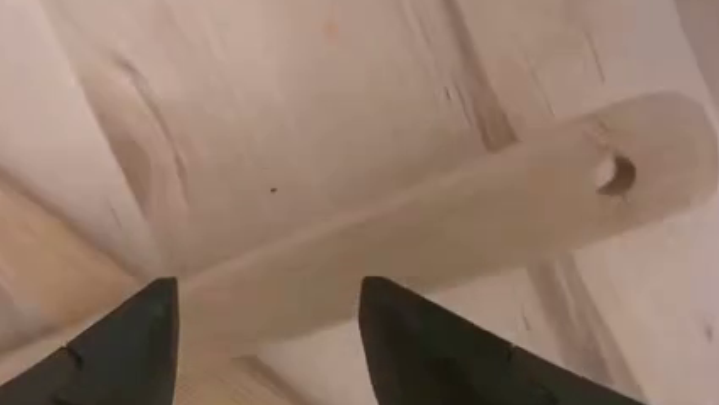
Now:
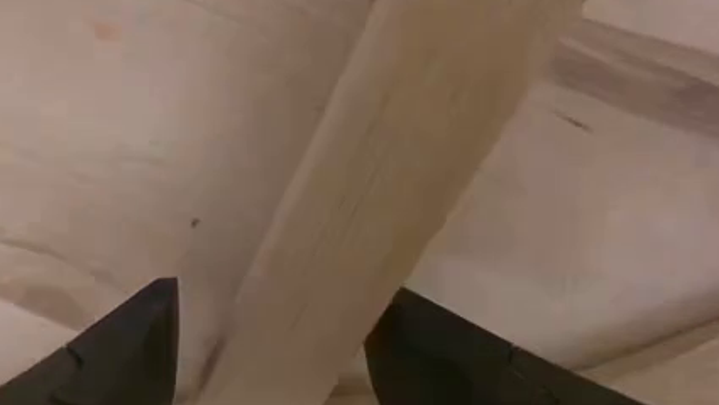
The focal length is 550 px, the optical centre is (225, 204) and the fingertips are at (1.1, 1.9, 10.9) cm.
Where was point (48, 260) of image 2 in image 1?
[155, 127]
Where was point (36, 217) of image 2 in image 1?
[175, 95]
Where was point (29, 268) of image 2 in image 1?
[136, 120]
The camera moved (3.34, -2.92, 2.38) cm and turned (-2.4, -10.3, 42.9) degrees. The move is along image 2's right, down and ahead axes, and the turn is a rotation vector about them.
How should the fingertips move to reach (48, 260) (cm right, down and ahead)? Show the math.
Match in image 1: (155, 127)
Lens distortion: small
With the camera's turn undone = (155, 127) rotated by (2.4, 10.3, -42.9) degrees = (204, 139)
Parallax in x = 204 - 48 = 156 px
Pixels from centre = 204 - 225 = -21 px
Depth = (focal length × move right - pixels from centre × move ahead) / parallax = (550 × 3.34 - (-21) × 2.38) / 156 = (1837 - (-49.98)) / 156 = 1886.98 / 156 = 12.1 cm
Right of the camera = (x - centre x) × depth / focal length = (48 - 225) × 12.1 / 550 = -3.9 cm
Down from the camera = (y - centre y) × depth / focal length = (260 - 204) × 12.1 / 550 = 1.2 cm
Offset = (right, down, depth) - fingertips = (-3.9, 1.2, 12.1) - (1.1, 1.9, 10.9) = (-5.0, -0.7, 1.2) cm
Would closing now pinch that exact spot? maybe
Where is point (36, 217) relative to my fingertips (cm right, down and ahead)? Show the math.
Match in image 1: (175, 95)
Lens distortion: small
With the camera's turn undone = (175, 95) rotated by (2.4, 10.3, -42.9) degrees = (196, 102)
Parallax in x = 196 - 36 = 160 px
Pixels from centre = 196 - 225 = -29 px
Depth = (focal length × move right - pixels from centre × move ahead) / parallax = (550 × 3.34 - (-29) × 2.38) / 160 = (1837 - (-69.02)) / 160 = 1906.02 / 160 = 11.9 cm
Right of the camera = (x - centre x) × depth / focal length = (36 - 225) × 11.9 / 550 = -4.1 cm
Down from the camera = (y - centre y) × depth / focal length = (217 - 204) × 11.9 / 550 = 0.3 cm
Offset = (right, down, depth) - fingertips = (-4.1, 0.3, 11.9) - (1.1, 1.9, 10.9) = (-5.2, -1.6, 1.0) cm
Would closing now pinch that exact spot? no
